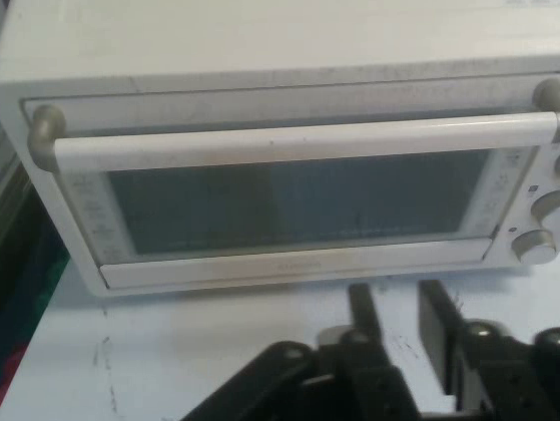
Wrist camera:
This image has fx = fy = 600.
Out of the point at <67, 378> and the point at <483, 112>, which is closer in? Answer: The point at <483, 112>.
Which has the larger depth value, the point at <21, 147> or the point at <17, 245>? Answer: The point at <17, 245>.
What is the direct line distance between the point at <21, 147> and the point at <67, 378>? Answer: Approximately 26.7 cm.
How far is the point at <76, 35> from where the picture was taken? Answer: Approximately 43.8 cm.
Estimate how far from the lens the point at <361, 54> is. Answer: Approximately 43.0 cm.
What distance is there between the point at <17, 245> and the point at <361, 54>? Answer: Approximately 63.7 cm.
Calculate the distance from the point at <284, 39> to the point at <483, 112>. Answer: Approximately 16.2 cm.
